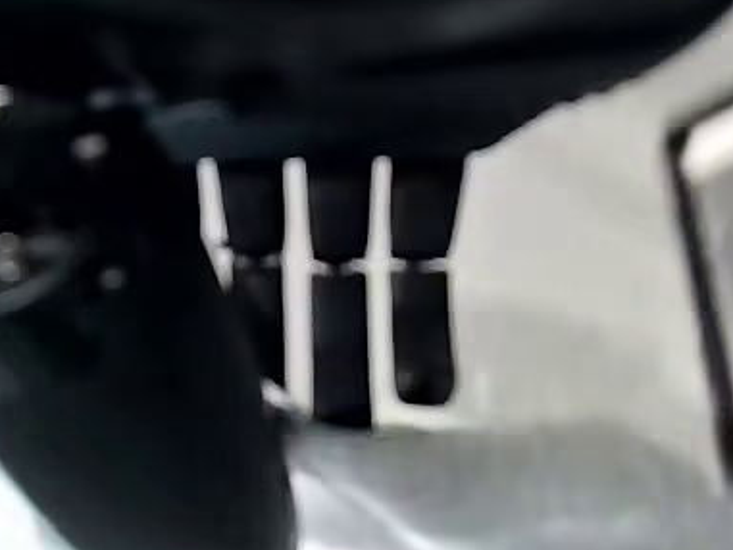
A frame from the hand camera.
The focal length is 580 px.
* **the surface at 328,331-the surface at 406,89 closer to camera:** The surface at 406,89.
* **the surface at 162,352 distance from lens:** 0.063 m.
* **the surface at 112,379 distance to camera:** 0.061 m.
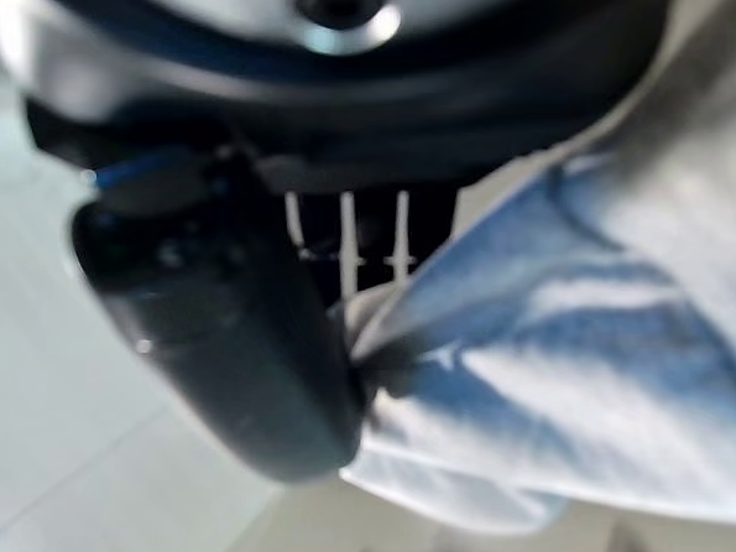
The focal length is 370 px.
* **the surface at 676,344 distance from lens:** 0.073 m.
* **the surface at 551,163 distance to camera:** 0.088 m.
